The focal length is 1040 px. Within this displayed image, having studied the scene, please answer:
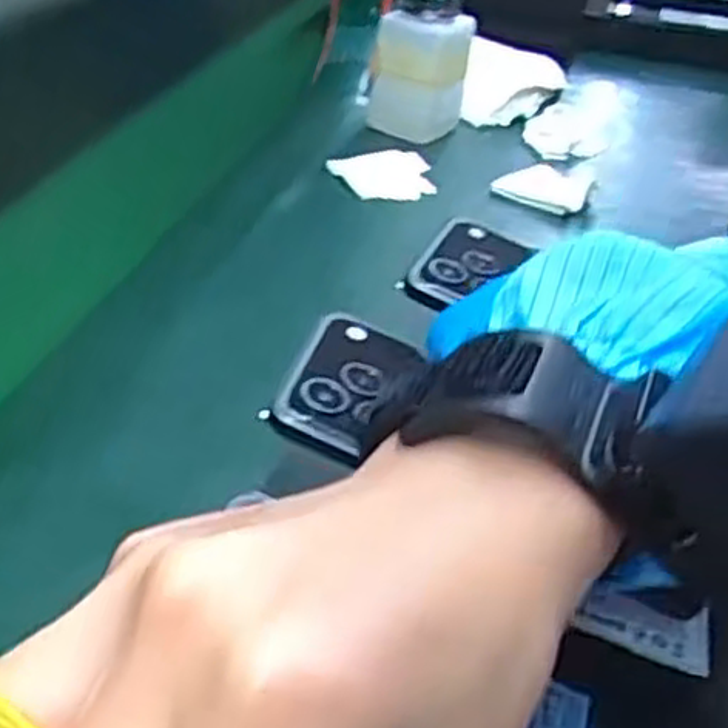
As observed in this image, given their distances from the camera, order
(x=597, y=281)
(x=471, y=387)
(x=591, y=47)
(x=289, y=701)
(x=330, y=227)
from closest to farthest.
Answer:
(x=289, y=701) → (x=471, y=387) → (x=597, y=281) → (x=330, y=227) → (x=591, y=47)

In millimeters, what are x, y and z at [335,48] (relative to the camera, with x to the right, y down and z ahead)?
(-22, -238, 782)

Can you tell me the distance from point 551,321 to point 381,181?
38.0 cm

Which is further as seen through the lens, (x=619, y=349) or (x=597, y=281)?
(x=597, y=281)

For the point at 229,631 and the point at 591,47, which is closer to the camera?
the point at 229,631

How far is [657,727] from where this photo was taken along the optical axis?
0.316 metres

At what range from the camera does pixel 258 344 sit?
529mm

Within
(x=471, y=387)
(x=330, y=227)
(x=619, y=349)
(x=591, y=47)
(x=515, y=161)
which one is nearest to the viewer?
(x=471, y=387)

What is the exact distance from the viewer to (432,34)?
664 millimetres

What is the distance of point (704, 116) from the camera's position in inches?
32.44

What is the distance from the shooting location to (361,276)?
582 millimetres

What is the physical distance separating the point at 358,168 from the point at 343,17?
185 millimetres

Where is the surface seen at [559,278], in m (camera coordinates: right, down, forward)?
(0.053, -0.024, 0.290)

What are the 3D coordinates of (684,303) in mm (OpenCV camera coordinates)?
(79, -15, 265)

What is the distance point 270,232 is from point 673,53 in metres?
0.456

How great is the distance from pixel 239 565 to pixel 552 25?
83.5 centimetres

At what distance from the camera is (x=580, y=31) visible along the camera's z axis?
3.038ft

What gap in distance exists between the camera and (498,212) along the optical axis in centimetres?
64.0

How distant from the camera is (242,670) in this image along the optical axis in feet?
0.502

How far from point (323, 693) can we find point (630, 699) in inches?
7.51

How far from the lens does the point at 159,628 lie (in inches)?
6.40

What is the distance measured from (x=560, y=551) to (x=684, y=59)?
0.759m

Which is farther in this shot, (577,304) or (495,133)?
(495,133)
